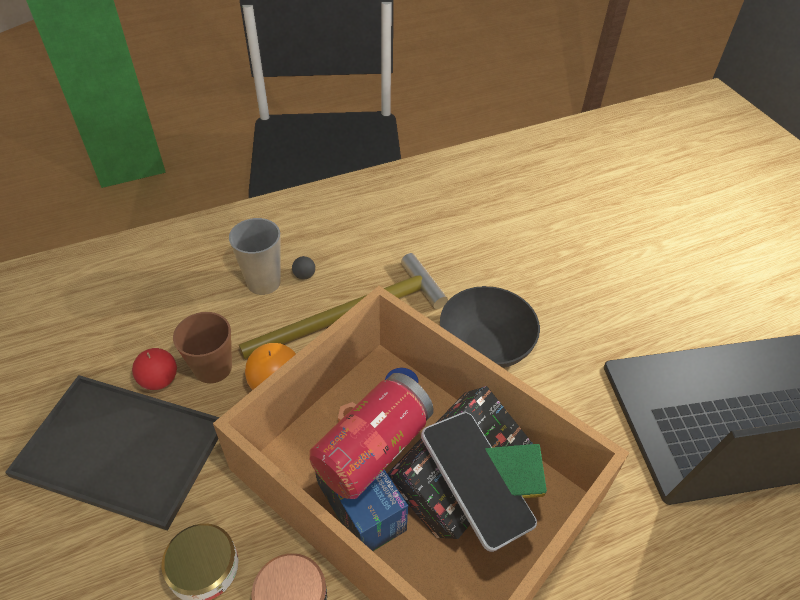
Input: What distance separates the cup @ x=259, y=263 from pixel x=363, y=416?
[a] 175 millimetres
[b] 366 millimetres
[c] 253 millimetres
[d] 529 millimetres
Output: b
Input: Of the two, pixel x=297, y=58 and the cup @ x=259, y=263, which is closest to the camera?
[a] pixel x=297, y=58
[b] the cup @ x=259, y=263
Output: b
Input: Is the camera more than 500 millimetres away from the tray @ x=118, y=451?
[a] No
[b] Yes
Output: b
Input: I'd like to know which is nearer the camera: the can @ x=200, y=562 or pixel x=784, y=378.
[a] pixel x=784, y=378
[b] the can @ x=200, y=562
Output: b
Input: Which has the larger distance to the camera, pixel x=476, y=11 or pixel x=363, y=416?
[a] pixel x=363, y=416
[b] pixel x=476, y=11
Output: b
